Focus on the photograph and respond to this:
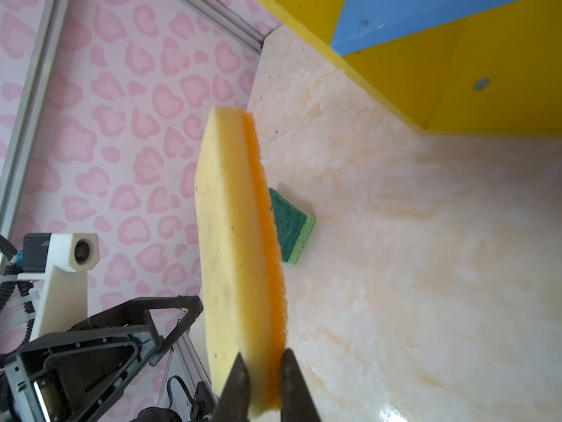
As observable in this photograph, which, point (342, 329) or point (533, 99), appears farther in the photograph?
point (342, 329)

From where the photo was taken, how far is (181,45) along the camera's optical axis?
604 mm

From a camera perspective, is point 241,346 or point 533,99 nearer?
point 241,346

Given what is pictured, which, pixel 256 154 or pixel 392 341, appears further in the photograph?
pixel 392 341

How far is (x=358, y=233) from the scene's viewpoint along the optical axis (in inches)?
11.60

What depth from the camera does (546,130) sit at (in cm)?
18.4

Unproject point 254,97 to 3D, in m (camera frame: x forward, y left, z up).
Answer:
(0.603, 0.064, 0.248)

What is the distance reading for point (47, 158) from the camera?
490 mm

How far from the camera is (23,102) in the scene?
0.433 metres

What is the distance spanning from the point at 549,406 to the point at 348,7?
25.6 centimetres

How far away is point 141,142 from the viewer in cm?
58.1

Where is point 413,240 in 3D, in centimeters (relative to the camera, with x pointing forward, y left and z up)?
(24.7, -12.2, -2.6)

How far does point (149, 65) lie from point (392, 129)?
0.554 meters

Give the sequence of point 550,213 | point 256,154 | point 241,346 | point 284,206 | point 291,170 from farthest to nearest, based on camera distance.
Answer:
1. point 291,170
2. point 284,206
3. point 550,213
4. point 256,154
5. point 241,346

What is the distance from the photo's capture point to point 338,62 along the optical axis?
18.6 centimetres

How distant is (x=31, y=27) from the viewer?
453 mm

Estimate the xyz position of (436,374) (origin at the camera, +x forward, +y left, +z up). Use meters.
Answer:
(0.208, -0.122, -0.121)

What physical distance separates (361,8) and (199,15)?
613 millimetres

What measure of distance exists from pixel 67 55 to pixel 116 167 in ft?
0.707

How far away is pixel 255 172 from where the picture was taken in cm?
10.6

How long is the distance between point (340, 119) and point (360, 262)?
18.4 cm

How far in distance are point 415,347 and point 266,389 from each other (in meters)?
0.194

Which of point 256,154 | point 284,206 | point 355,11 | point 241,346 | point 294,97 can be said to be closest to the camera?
point 241,346
